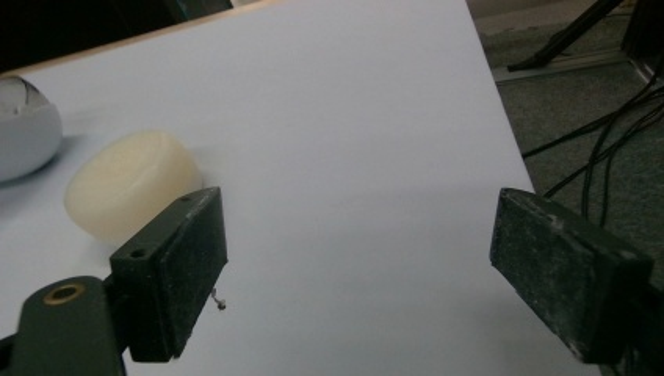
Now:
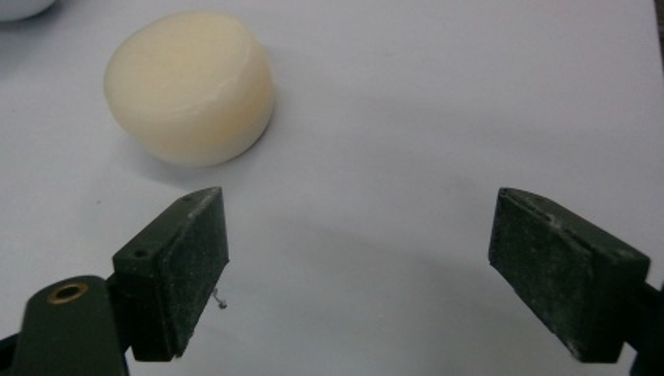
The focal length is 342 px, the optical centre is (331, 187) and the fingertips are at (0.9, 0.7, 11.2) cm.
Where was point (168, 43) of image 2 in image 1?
[109, 157]
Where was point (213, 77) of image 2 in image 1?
[140, 169]
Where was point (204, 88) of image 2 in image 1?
[133, 178]
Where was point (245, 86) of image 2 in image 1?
[165, 170]
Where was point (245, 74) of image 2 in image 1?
[164, 161]
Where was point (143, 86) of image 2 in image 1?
[90, 190]
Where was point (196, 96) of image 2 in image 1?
[127, 185]
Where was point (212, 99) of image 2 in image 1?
[138, 185]
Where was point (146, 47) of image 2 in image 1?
[94, 165]
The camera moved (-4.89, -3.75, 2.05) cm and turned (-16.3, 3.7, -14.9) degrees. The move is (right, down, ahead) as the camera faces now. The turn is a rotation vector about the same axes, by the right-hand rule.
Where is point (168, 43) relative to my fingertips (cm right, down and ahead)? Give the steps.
In image 1: (109, 157)
Lens distortion: small
Without the rotation = (109, 157) rotated by (16.3, -3.7, 14.9) degrees = (83, -20)
Disparity in x = 83 − 168 = -85 px
Pixels from centre = 83 − 331 = -248 px
Depth = (focal length × move right − pixels from centre × move ahead) ÷ disparity = (342 × (-4.89) − (-248) × 2.05) ÷ (-85) = (-1672.38 − (-508.4)) ÷ (-85) = -1163.98 ÷ (-85) = 13.7 cm
Right of the camera = (x − centre x) × depth ÷ focal length = (168 − 331) × 13.7 ÷ 342 = -6.5 cm
Down from the camera = (y − centre y) × depth ÷ focal length = (43 − 187) × 13.7 ÷ 342 = -5.8 cm
From the fingertips = (right, down, depth) − fingertips = (-6.5, -5.8, 13.7) − (0.9, 0.7, 11.2) = (-7.4, -6.5, 2.5) cm
Between the fingers? no
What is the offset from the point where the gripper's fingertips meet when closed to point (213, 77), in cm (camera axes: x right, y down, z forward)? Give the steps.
In image 1: (140, 169)
Lens distortion: small
Without the rotation = (140, 169) rotated by (16.3, -3.7, 14.9) degrees = (119, 6)
Disparity in x = 119 − 213 = -94 px
Pixels from centre = 119 − 331 = -212 px
Depth = (focal length × move right − pixels from centre × move ahead) ÷ disparity = (342 × (-4.89) − (-212) × 2.05) ÷ (-94) = (-1672.38 − (-434.6)) ÷ (-94) = -1237.78 ÷ (-94) = 13.2 cm
Right of the camera = (x − centre x) × depth ÷ focal length = (213 − 331) × 13.2 ÷ 342 = -4.6 cm
Down from the camera = (y − centre y) × depth ÷ focal length = (77 − 187) × 13.2 ÷ 342 = -4.2 cm
From the fingertips = (right, down, depth) − fingertips = (-4.6, -4.2, 13.2) − (0.9, 0.7, 11.2) = (-5.5, -4.9, 2.0) cm
Between the fingers? no
